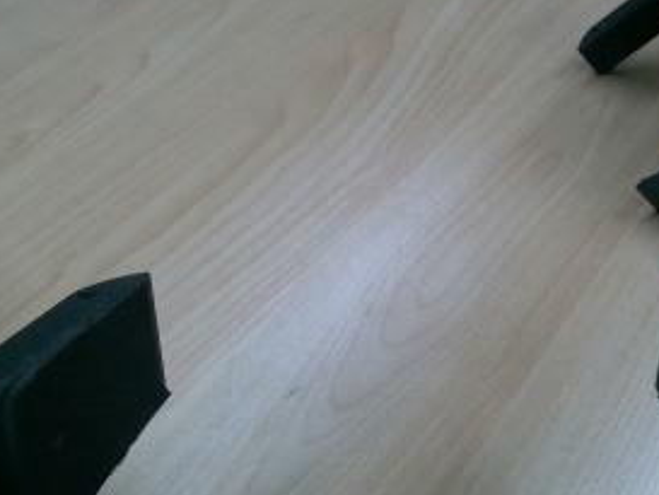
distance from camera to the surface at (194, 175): 25.3 cm
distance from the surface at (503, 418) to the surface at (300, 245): 10.5 cm
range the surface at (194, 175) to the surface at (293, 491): 15.2 cm
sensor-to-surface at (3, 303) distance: 21.9 cm
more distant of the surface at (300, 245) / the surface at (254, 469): The surface at (300, 245)
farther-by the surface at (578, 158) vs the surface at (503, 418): 6.4 cm
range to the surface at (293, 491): 16.5 cm
